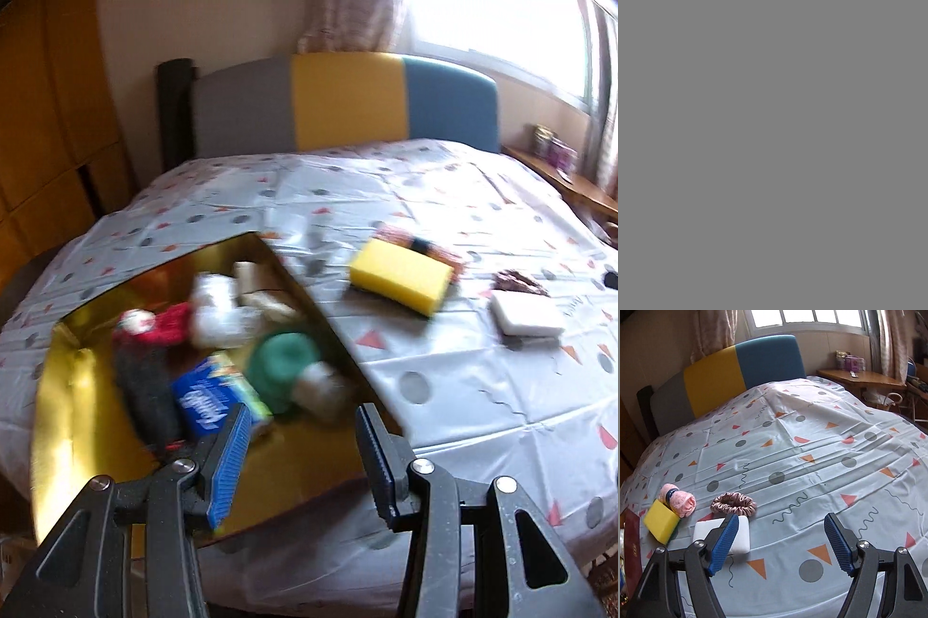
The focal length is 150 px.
range the rolled pink towel seen at (679,501) to the patterned bed sheet seen at (805,464): 10 in
the wooden side table seen at (860,376) camera range: 27 in
Euclidean distance the pink scrunchie seen at (733,503) to the wooden side table seen at (860,376): 40 in
real distance the yellow sponge seen at (661,520) to the spot at pixel (723,422): 17 in
